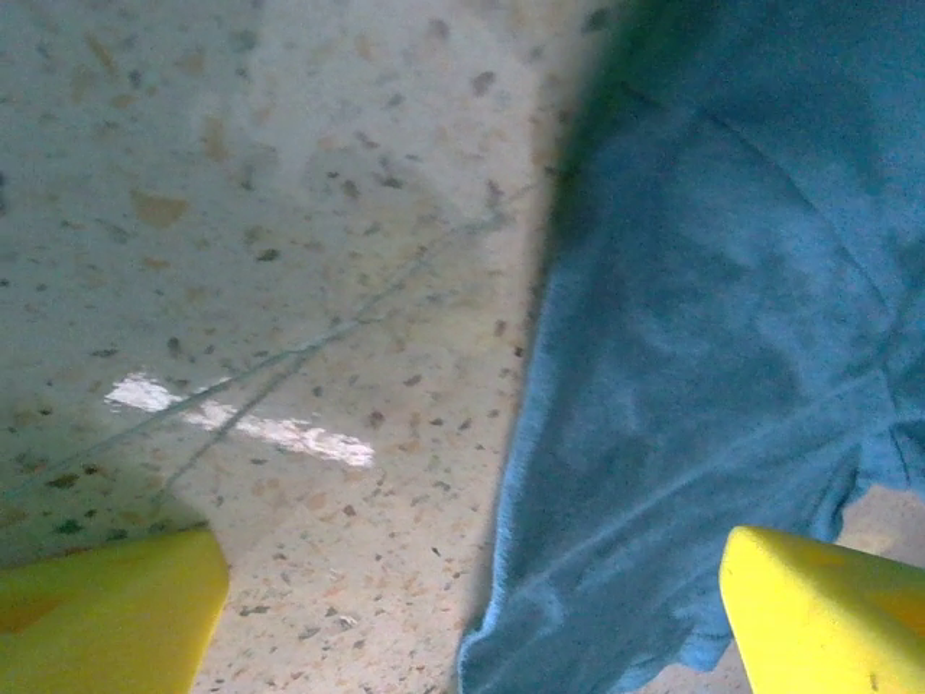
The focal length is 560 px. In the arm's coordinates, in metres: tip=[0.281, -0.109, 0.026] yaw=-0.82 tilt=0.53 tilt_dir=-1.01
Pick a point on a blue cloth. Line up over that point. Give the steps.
Blue cloth: at (727, 375)
Where the gripper would land: (425, 486)
Gap right in the image ≈ 0.076 m
Gap up in the image ≈ 0.003 m
Image right, in the arm's axes = (cos(yaw), sin(yaw)) = (cos(-0.82), sin(-0.82)) = (0.682, -0.731)
Image up, in the arm's axes = (-sin(yaw), cos(yaw)) = (0.731, 0.682)
Move = gap right · image right + gap up · image up = 0.076 · (0.682, -0.731) + 0.003 · (0.731, 0.682) = (0.054, -0.054) m
Goal = tip + move = (0.281, -0.109) + (0.054, -0.054) = (0.335, -0.163) m
Length of the move = √(0.054² + (-0.054)²) = 0.076 m
Lined up already (within 0.02 m)? 0.076 ≥ 0.02, so no
